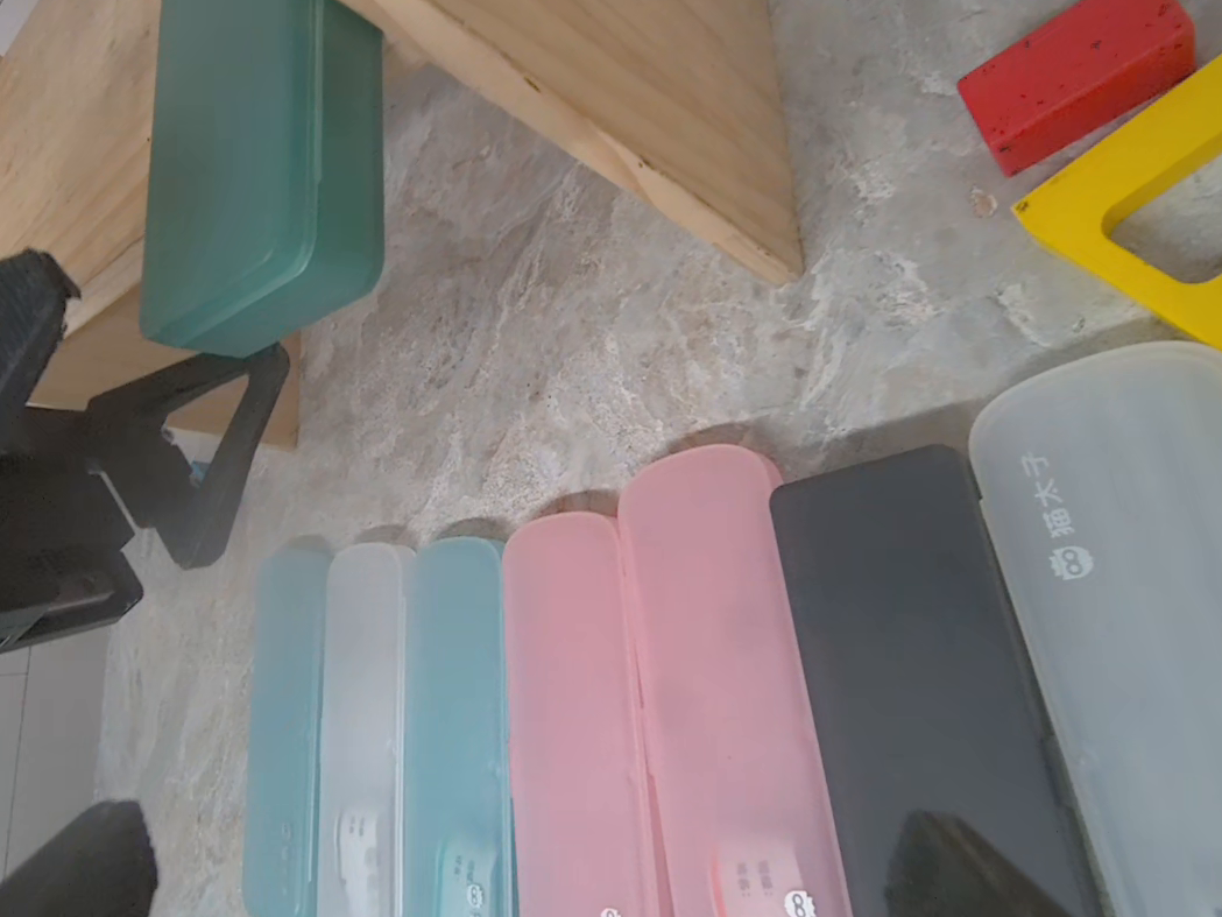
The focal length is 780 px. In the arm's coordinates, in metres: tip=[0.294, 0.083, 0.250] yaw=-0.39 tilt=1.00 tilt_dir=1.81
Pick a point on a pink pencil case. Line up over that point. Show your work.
Pink pencil case: at (755, 869)
Where the gripper would land: (990, 723)
Gap right in the picture ≈ -0.087 m
Gap up in the picture ≈ -0.054 m
Picture right, in the arm's axes = (cos(yaw), sin(yaw)) = (cos(-0.39), sin(-0.39)) = (0.925, -0.380)
Picture up, in the arm's axes = (-sin(yaw), cos(yaw)) = (0.380, 0.925)
Move = gap right * picture right + gap up * picture up = -0.087 * (0.925, -0.380) + (-0.054) * (0.380, 0.925) = (-0.101, -0.017) m
Target = tip + move = (0.294, 0.083) + (-0.101, -0.017) = (0.193, 0.066) m
Length of the move = sqrt((-0.101)^2 + (-0.017)^2) = 0.102 m
Lined up to begin with (within 0.02 m)? 0.102 >= 0.02, so no
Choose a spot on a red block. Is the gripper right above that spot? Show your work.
Red block: at (1104, 58)
Where the gripper would land: (990, 723)
Gap right in the picture ≈ 0.064 m
Gap up in the picture ≈ 0.191 m
Picture right, in the arm's axes = (cos(yaw), sin(yaw)) = (cos(-0.39), sin(-0.39)) = (0.925, -0.380)
Picture up, in the arm's axes = (-sin(yaw), cos(yaw)) = (0.380, 0.925)
Move = gap right * picture right + gap up * picture up = 0.064 * (0.925, -0.380) + 0.191 * (0.380, 0.925) = (0.132, 0.152) m
Target = tip + move = (0.294, 0.083) + (0.132, 0.152) = (0.426, 0.235) m
Length of the move = sqrt(0.132^2 + 0.152^2) = 0.201 m
Lined up (within 0.02 m)? 0.201 >= 0.02, so no
